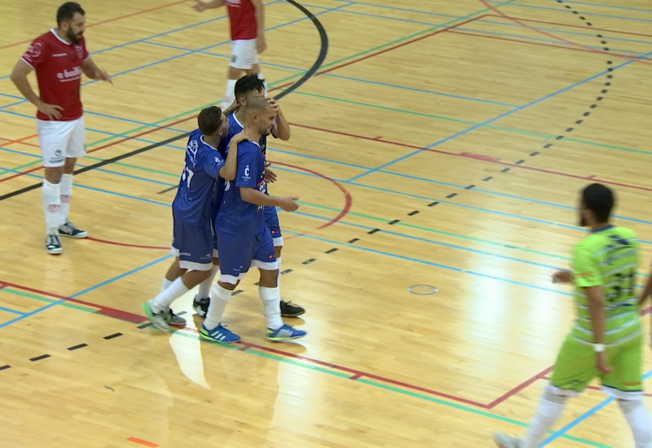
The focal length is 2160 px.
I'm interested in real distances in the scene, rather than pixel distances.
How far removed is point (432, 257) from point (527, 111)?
8.14 m

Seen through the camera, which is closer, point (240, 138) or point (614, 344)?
point (614, 344)

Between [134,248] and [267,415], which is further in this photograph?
[134,248]

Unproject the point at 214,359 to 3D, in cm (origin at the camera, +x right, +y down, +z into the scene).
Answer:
(-74, 91, 1446)

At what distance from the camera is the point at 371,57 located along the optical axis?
1183 inches

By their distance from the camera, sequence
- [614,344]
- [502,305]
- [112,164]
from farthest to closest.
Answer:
[112,164] > [502,305] > [614,344]

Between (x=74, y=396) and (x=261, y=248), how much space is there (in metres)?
1.85

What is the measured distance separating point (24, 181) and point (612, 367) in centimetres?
1102

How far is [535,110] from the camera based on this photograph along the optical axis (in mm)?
25703

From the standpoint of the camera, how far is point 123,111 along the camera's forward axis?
82.9ft

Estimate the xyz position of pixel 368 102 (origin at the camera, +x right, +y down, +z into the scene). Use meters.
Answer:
(0.52, -1.48, 26.16)

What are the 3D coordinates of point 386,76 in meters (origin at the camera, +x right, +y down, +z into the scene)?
(0.80, -1.94, 28.33)

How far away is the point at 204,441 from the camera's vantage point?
40.8 ft

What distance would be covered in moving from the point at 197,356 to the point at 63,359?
90cm

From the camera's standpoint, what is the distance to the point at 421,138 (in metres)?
23.7

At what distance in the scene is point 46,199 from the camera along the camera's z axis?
1797 centimetres

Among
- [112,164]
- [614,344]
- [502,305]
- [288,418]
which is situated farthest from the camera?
[112,164]

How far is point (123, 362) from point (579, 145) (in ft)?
33.3

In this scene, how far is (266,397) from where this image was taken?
13.5 m

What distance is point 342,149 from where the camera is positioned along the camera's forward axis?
2300cm

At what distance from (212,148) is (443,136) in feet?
32.2

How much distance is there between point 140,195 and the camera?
2030 cm

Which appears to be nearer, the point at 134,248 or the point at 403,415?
the point at 403,415
